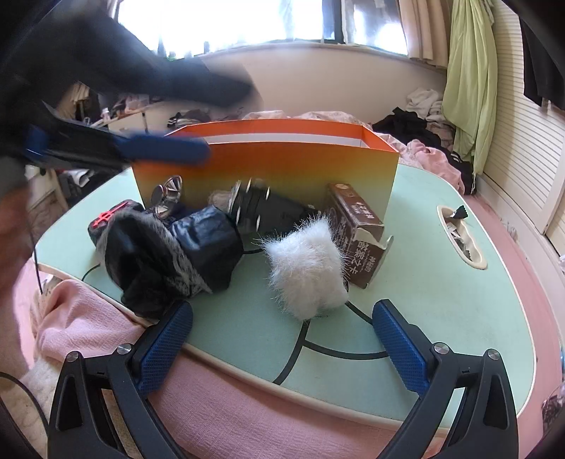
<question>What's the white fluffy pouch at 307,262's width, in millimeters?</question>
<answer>Around 34 mm.</answer>
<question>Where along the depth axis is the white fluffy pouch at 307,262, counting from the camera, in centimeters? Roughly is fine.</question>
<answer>Around 9 cm.</answer>
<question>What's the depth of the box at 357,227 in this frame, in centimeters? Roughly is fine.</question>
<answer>Around 11 cm.</answer>
